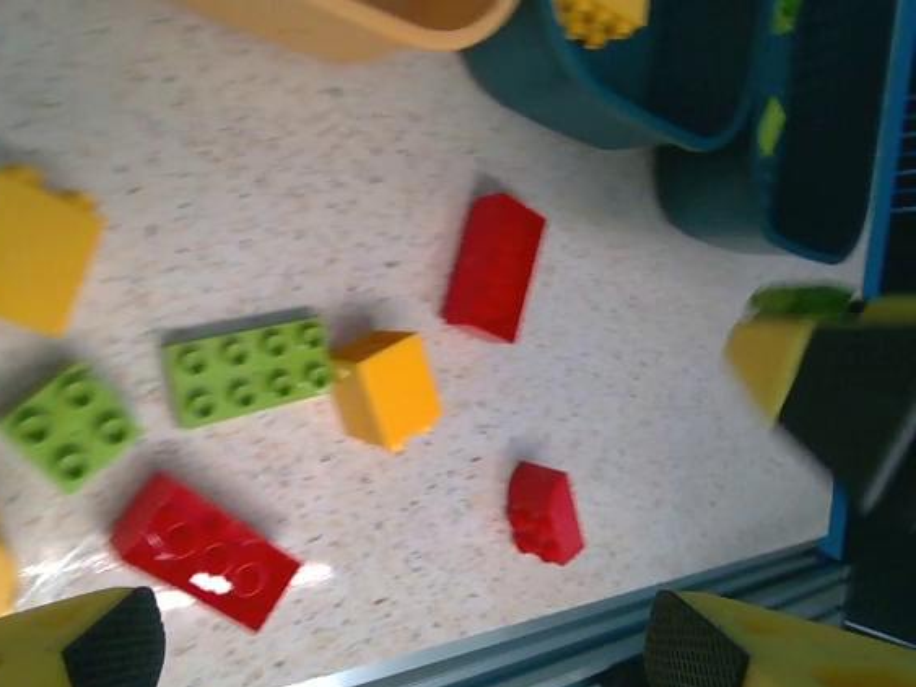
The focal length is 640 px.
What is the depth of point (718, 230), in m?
0.37
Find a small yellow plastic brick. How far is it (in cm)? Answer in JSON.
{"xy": [25, 251], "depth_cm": 17.5}
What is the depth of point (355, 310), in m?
0.28
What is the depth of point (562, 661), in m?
0.40
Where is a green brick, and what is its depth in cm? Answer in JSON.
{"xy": [72, 427], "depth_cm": 19.8}
